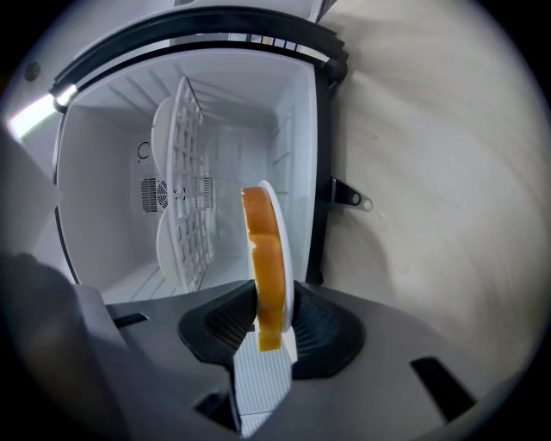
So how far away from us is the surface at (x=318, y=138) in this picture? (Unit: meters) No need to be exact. 0.13 metres
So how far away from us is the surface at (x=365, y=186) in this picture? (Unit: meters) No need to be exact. 0.13 metres
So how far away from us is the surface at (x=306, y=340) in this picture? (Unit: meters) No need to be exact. 0.07 metres
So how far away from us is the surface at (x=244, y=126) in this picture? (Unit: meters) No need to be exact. 0.28 metres
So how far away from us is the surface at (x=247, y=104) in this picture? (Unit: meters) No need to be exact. 0.20 metres
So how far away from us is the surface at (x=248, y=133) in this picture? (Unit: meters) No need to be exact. 0.29 metres
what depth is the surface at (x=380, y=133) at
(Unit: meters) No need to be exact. 0.10 metres
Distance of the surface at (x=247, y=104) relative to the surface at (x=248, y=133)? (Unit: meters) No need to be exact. 0.09 metres
